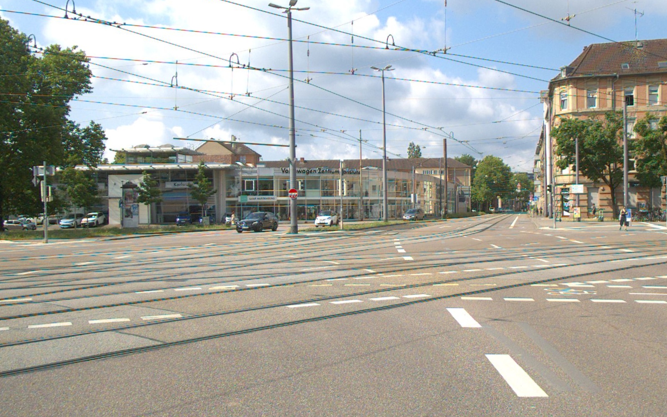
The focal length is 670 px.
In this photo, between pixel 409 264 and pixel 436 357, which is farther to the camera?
pixel 409 264

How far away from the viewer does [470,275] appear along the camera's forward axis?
14244 millimetres

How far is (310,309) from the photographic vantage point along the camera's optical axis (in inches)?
389

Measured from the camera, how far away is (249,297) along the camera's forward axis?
11.5 metres

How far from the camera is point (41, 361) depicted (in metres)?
6.77

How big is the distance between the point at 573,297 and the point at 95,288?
9.12 meters

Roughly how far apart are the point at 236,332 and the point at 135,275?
8.75 meters

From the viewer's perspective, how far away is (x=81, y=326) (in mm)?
8859

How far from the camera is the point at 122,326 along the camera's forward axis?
8744 mm

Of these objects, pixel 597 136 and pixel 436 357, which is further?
pixel 597 136

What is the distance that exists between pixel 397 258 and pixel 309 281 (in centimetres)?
610

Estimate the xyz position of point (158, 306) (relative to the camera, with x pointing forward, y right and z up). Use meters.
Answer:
(10.73, -2.74, -1.46)

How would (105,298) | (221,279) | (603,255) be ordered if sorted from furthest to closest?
(603,255), (221,279), (105,298)

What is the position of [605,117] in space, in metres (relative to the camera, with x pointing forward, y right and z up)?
(68.53, 28.15, 8.93)

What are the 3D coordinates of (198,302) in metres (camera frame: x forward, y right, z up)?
(10.90, -2.15, -1.44)

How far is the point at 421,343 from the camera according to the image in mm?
7378

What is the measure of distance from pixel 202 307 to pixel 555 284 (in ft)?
21.4

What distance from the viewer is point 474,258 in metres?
19.1

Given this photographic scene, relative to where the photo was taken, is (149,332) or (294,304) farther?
(294,304)

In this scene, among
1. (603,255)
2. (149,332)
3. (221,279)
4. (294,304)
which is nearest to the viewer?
(149,332)

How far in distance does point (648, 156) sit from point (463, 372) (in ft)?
230

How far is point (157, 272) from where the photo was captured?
16737mm

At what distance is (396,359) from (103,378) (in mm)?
2718
